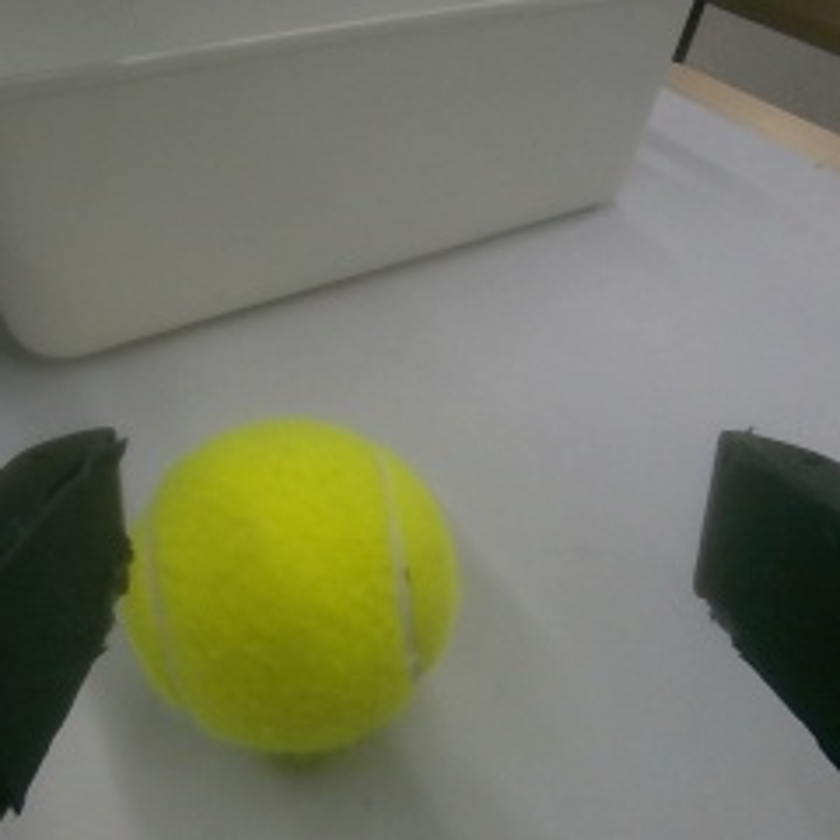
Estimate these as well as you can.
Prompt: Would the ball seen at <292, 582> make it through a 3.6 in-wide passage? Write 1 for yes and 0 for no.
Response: 1

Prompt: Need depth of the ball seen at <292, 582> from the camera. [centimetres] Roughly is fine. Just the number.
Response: 13

